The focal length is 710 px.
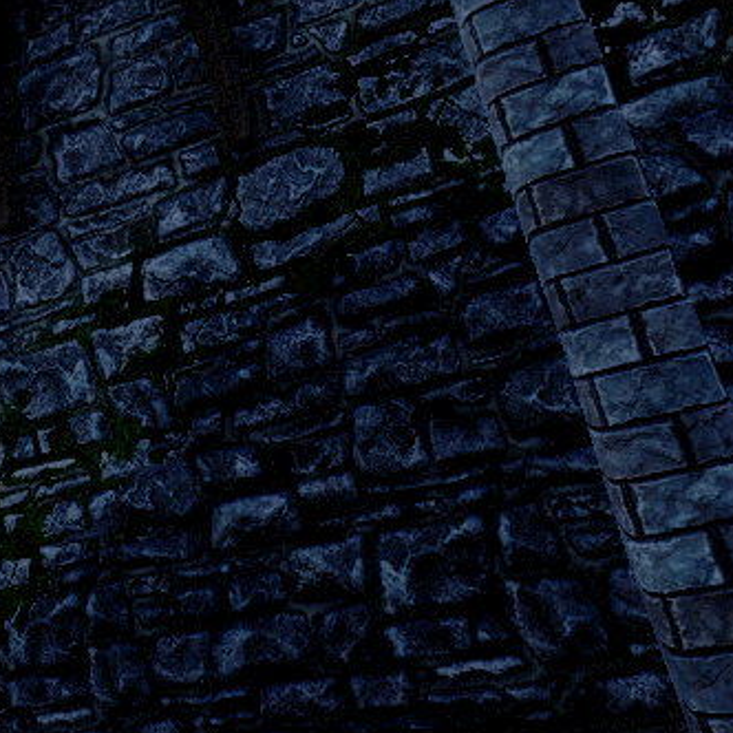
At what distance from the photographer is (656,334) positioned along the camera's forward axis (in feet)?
6.99

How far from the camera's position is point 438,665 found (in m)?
4.41

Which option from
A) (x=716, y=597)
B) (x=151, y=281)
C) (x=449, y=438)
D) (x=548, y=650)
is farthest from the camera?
(x=151, y=281)

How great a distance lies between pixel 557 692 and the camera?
13.7 feet

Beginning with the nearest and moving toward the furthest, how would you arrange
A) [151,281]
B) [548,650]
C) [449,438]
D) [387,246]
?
[548,650], [449,438], [387,246], [151,281]

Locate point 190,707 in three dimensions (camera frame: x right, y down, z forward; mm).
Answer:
(-1180, 2191, 4976)

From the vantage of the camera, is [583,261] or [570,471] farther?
[570,471]

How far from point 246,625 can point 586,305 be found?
3546 millimetres

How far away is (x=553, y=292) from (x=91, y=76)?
4.73m

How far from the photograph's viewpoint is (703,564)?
2.10m

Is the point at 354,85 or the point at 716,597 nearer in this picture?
the point at 716,597

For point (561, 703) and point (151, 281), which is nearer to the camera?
point (561, 703)

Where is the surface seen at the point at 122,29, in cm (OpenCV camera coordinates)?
(-200, -277, 530)

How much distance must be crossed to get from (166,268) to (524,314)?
2.65m

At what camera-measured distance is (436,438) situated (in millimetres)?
4513

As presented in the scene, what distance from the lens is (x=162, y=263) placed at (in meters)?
5.23

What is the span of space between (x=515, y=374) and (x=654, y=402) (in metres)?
2.22

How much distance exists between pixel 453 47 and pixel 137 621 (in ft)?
15.1

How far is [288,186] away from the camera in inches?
198

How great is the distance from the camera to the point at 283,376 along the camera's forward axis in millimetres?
4946

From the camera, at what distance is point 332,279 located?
16.3 ft

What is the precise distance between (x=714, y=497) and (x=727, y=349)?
225cm

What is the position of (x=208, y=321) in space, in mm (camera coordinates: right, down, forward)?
(-1177, -359, 5151)
